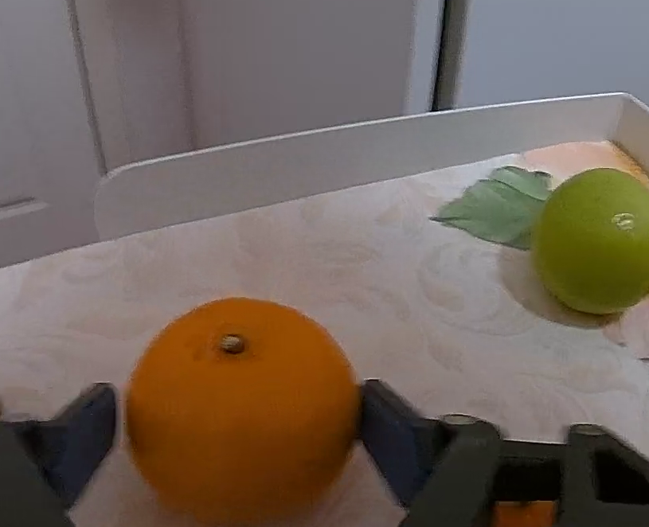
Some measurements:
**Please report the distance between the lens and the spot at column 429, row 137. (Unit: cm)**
26 centimeters

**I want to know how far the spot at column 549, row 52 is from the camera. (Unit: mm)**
347 millimeters

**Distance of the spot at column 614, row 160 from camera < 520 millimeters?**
yep

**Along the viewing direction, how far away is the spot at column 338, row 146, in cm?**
24 centimeters

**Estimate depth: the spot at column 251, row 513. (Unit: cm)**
13 centimeters

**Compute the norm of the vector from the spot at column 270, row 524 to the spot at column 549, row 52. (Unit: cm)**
33 centimeters

